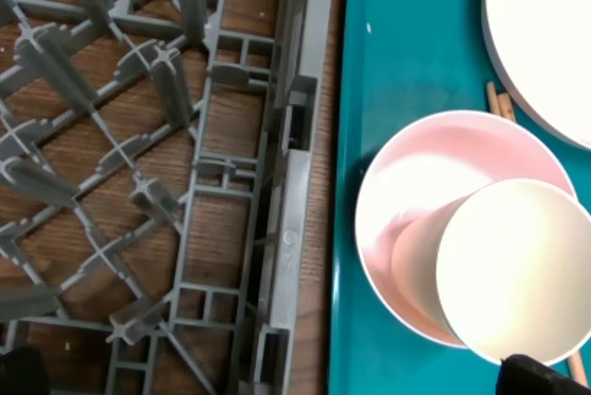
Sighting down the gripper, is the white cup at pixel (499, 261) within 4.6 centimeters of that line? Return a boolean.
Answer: False
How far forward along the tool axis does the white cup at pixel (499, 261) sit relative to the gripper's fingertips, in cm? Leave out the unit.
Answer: 11.4
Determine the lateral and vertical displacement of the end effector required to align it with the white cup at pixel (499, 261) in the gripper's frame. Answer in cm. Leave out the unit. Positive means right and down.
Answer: [10.5, 4.6]
